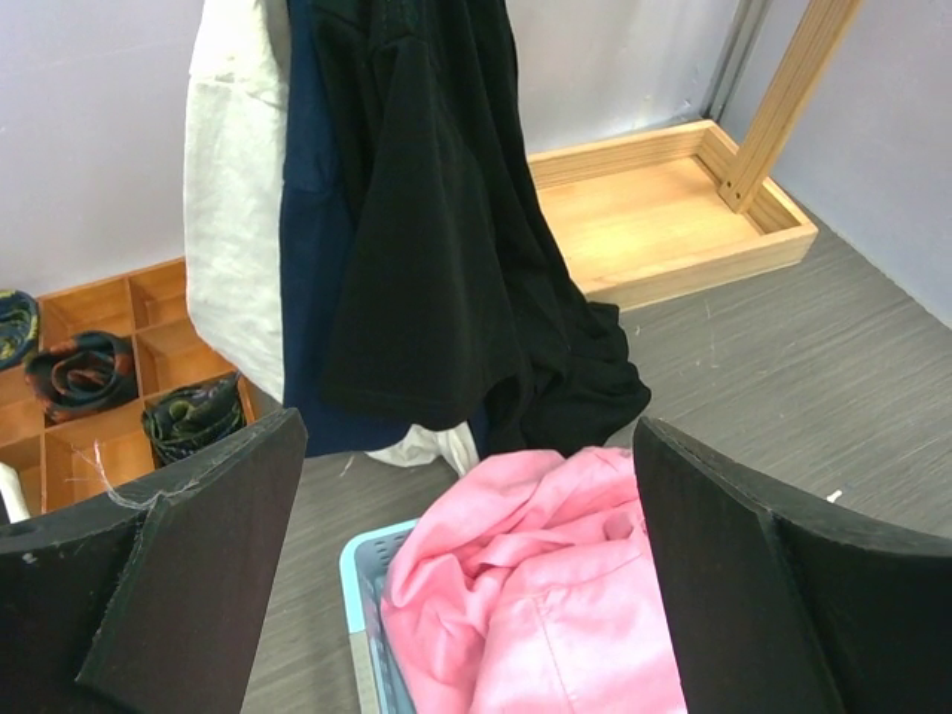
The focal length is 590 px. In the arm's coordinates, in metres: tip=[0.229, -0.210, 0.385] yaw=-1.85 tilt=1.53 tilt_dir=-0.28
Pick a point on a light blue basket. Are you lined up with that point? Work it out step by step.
Light blue basket: pixel (368, 554)
Going straight down, the gripper lands at: (461, 659)
Gap right in the picture ~ -0.071 m
Gap up in the picture ~ 0.068 m
Picture right, in the arm's axes = (cos(yaw), sin(yaw)) = (cos(-1.85), sin(-1.85)) = (-0.276, -0.961)
Picture up, in the arm's axes = (-sin(yaw), cos(yaw)) = (0.961, -0.276)
Move = gap right * picture right + gap up * picture up = -0.071 * (-0.276, -0.961) + 0.068 * (0.961, -0.276) = (0.085, 0.049) m
Target = tip + move = (0.229, -0.210) + (0.085, 0.049) = (0.314, -0.161) m
Length of the move = sqrt(0.085**2 + 0.049**2) = 0.098 m
Lined up (within 0.02 m)? 0.098 >= 0.02, so no
